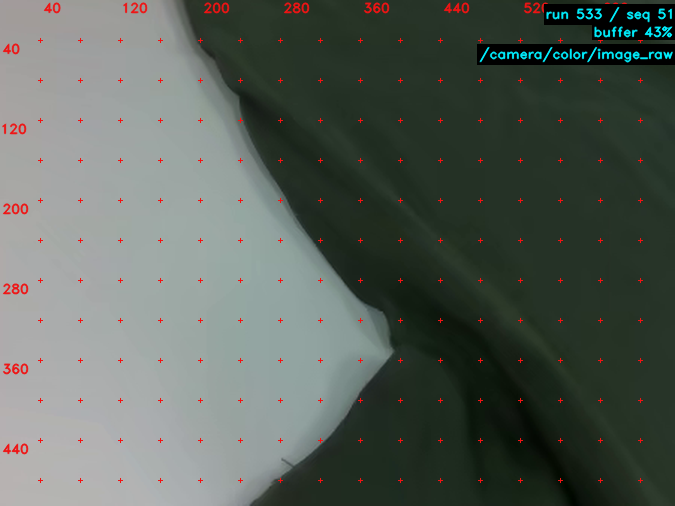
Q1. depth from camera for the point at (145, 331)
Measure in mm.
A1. 258

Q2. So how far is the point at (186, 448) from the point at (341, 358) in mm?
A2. 61

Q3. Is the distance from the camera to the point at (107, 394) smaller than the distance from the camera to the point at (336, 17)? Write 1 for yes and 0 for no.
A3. 1

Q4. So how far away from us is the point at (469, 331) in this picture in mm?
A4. 283

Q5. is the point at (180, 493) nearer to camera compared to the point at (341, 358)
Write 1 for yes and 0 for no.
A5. 1

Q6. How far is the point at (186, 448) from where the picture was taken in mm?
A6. 232

